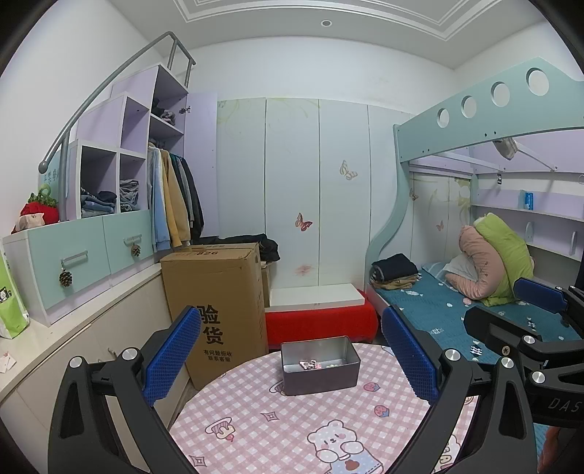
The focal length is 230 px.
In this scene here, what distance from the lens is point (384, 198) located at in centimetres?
164.7

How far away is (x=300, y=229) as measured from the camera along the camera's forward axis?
5.475ft

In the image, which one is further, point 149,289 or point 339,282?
point 339,282

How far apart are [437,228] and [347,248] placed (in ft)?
2.833

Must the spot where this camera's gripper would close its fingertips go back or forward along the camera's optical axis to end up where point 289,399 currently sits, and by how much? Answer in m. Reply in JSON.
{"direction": "forward", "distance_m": 0.219}

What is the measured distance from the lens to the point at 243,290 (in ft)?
3.130

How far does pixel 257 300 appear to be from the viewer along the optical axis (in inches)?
41.73

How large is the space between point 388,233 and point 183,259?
1462 mm

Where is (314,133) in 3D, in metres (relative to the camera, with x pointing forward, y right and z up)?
(1.534, 0.156, 0.828)

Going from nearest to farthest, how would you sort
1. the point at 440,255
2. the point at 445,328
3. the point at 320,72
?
1. the point at 445,328
2. the point at 320,72
3. the point at 440,255

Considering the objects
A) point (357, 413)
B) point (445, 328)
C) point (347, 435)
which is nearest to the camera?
point (347, 435)

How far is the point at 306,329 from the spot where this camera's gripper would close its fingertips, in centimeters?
138.8

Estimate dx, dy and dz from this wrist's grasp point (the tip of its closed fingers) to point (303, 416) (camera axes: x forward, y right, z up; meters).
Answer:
(0.176, 0.017, -0.263)

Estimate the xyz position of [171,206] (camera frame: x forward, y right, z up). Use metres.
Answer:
(1.083, -0.657, 0.207)

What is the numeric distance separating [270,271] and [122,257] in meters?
1.102

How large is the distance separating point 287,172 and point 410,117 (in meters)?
1.187

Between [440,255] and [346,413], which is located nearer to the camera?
[346,413]

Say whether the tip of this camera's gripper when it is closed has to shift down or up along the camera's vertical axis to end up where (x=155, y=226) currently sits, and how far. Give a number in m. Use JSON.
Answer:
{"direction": "up", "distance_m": 0.129}

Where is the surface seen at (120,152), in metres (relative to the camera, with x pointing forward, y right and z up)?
(0.726, -0.774, 0.409)

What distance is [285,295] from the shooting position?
1587 millimetres

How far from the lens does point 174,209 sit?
43.55 inches

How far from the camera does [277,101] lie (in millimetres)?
1471

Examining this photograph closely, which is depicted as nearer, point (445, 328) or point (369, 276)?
point (445, 328)

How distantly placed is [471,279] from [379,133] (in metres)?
1.296

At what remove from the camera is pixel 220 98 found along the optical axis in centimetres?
143.6

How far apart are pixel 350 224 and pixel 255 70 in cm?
147.8

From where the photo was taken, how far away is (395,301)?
1.291 metres
